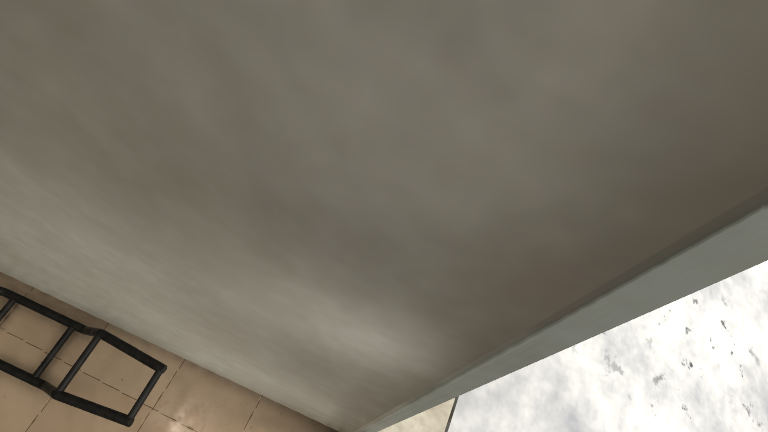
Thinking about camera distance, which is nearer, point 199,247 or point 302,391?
point 199,247

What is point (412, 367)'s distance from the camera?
758 millimetres

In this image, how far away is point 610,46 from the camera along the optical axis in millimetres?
215

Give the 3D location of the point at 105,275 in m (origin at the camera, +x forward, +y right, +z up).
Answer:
(1.131, -0.631, -0.135)

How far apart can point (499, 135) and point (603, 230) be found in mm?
98

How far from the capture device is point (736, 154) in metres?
0.235

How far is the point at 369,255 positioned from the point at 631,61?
31.5 centimetres

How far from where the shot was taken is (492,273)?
0.421 metres

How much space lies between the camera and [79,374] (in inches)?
72.32

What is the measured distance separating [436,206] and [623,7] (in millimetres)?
195

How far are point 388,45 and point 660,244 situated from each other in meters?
0.204

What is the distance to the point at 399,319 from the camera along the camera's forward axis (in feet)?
1.983

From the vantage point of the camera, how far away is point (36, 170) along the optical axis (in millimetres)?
684

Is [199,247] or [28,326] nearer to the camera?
[199,247]

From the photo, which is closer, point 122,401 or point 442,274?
point 442,274

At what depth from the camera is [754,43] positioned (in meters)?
0.192

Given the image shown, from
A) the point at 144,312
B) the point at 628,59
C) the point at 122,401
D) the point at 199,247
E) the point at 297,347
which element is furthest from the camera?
the point at 122,401

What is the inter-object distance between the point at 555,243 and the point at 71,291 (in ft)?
5.548

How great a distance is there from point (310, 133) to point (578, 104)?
185mm

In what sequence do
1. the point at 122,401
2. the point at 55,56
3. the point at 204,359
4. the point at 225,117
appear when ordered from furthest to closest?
the point at 122,401 > the point at 204,359 > the point at 55,56 > the point at 225,117

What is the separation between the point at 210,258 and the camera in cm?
70.4

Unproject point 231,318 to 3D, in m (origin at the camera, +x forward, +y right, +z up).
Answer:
(0.980, -0.299, -0.201)

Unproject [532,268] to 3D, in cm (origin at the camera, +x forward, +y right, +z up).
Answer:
(38.9, 11.6, -4.1)
